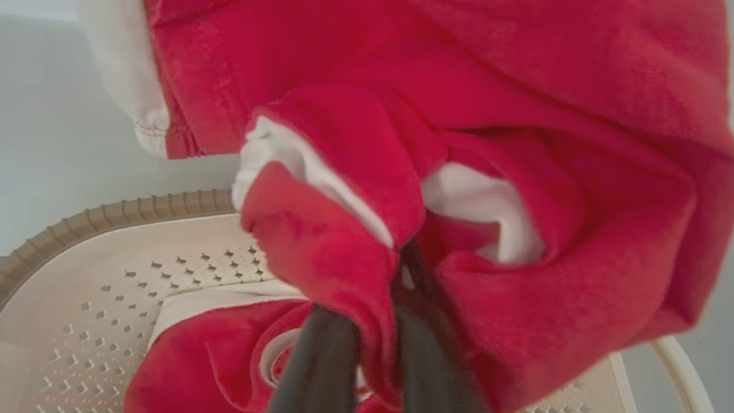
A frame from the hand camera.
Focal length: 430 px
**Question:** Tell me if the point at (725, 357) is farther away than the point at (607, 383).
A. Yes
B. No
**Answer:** A.

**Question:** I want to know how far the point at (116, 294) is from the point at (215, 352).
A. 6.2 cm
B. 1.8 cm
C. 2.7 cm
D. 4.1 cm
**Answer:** A.

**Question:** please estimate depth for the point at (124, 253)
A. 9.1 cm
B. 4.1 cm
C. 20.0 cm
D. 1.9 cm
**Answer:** C.

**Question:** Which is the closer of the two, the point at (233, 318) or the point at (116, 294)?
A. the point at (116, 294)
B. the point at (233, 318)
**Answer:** A.

